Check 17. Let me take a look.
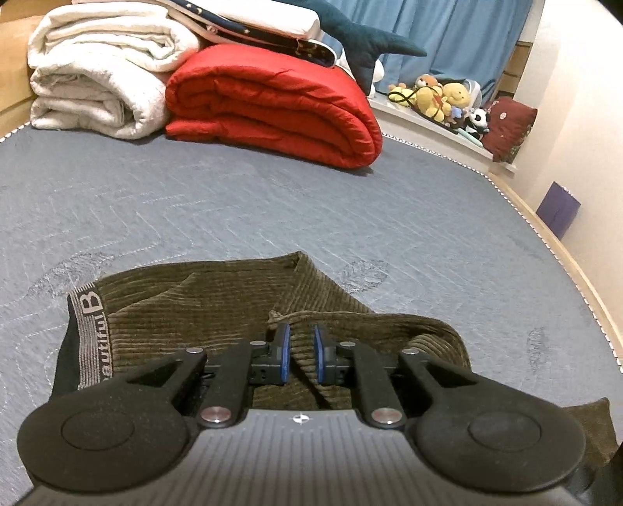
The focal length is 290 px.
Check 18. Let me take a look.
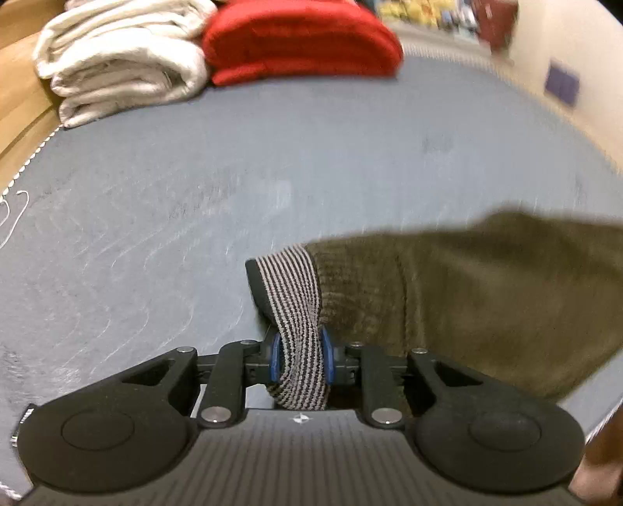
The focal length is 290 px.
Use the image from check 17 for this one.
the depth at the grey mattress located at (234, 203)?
~50.9 cm
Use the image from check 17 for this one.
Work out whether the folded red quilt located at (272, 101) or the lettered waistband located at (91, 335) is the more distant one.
the folded red quilt
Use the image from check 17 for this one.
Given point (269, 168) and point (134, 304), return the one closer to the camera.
point (134, 304)
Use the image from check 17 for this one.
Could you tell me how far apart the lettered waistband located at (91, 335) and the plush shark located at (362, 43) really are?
~89.2 cm
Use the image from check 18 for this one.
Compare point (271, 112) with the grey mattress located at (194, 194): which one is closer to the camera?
the grey mattress located at (194, 194)
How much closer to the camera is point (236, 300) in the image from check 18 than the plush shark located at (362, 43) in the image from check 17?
36.0 cm
